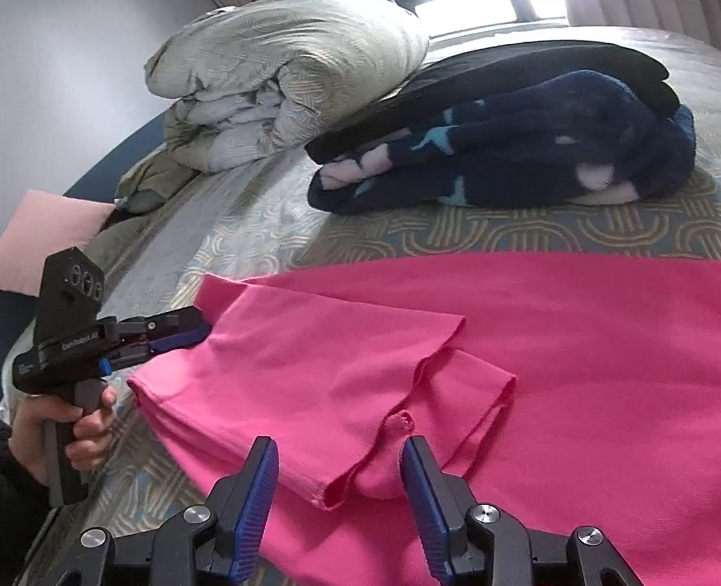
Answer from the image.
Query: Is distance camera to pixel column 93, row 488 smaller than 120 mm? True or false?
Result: False.
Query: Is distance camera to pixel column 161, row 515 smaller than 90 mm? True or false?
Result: False.
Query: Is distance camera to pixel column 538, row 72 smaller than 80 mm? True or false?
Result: False.
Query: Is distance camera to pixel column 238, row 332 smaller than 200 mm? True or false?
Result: False.
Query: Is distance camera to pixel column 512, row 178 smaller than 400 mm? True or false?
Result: True.
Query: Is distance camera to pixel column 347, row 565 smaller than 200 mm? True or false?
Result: True.
